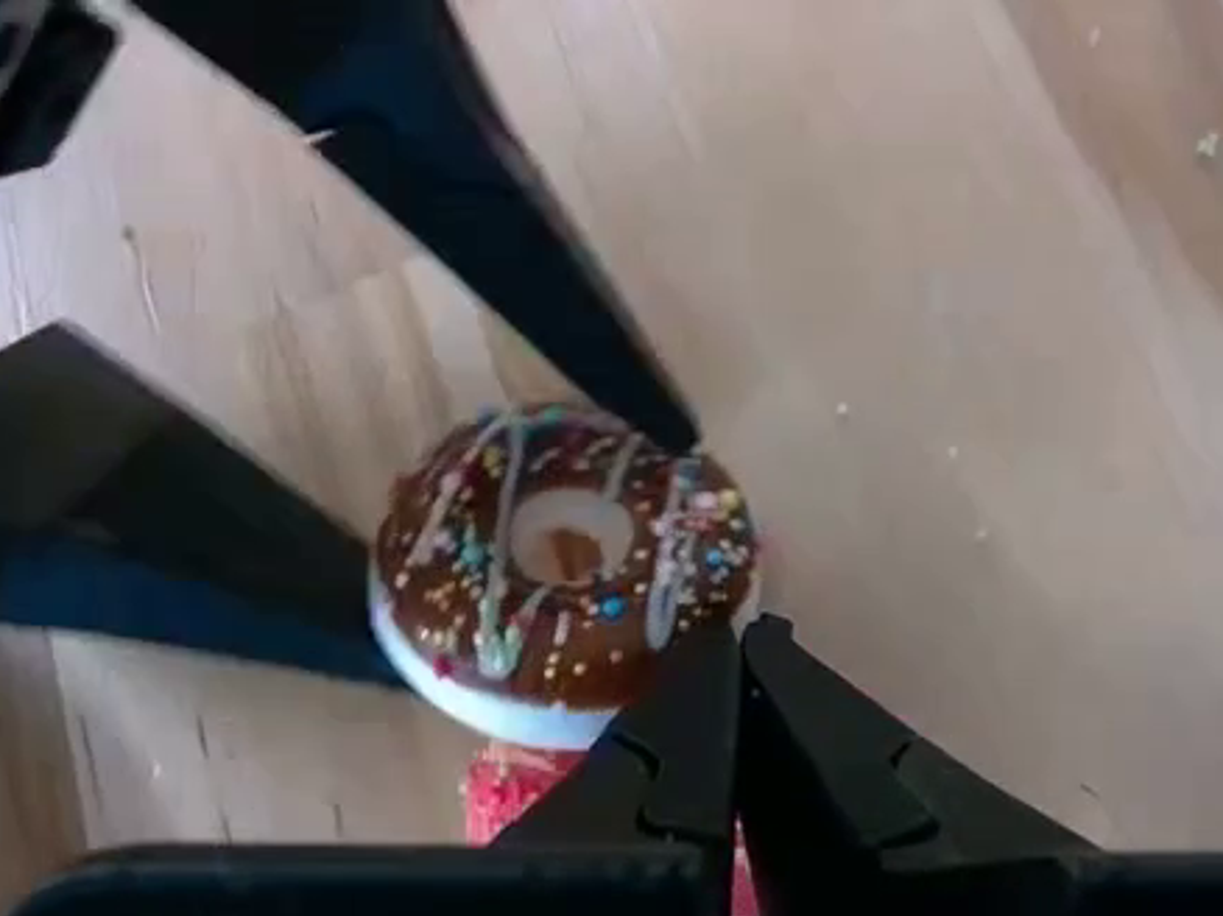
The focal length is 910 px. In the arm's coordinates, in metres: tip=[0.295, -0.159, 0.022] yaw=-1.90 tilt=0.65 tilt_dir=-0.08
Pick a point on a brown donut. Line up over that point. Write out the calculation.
Brown donut: at (523, 638)
Where the gripper would land: (759, 682)
Gap right in the image ≈ -0.024 m
Gap up in the image ≈ 0.003 m
Image right, in the arm's axes = (cos(yaw), sin(yaw)) = (cos(-1.90), sin(-1.90)) = (-0.323, -0.946)
Image up, in the arm's axes = (-sin(yaw), cos(yaw)) = (0.946, -0.323)
Move = gap right * image right + gap up * image up = -0.024 * (-0.323, -0.946) + 0.003 * (0.946, -0.323) = (0.011, 0.022) m
Target = tip + move = (0.295, -0.159) + (0.011, 0.022) = (0.306, -0.137) m
Distance to move = sqrt(0.011^2 + 0.022^2) = 0.025 m
Already lined up (within 0.02 m)? 0.025 >= 0.02, so no
